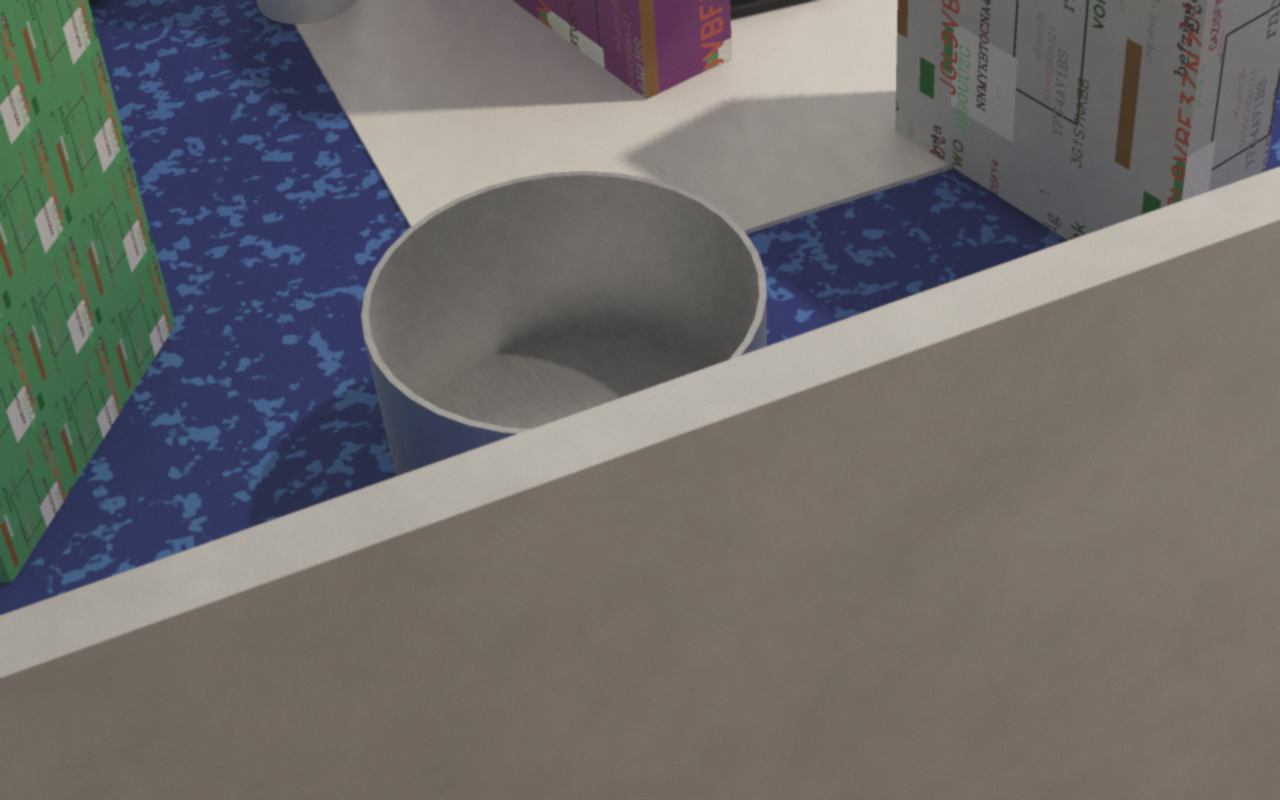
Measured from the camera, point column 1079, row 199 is 106.7cm away.
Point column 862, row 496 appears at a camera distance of 62.7cm.
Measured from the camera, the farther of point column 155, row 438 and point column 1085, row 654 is point column 155, row 438.
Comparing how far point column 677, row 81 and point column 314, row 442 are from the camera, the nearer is point column 314, row 442.
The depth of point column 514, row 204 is 100.6cm.
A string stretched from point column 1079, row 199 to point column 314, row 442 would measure 37.8cm.
